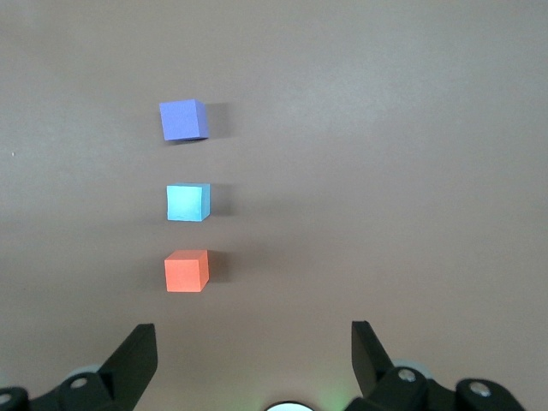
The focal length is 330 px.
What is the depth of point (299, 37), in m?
0.56
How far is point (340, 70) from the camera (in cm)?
56.6
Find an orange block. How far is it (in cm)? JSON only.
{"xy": [187, 269], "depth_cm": 58.6}
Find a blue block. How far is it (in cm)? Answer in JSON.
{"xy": [183, 117], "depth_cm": 53.8}
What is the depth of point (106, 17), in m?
0.57
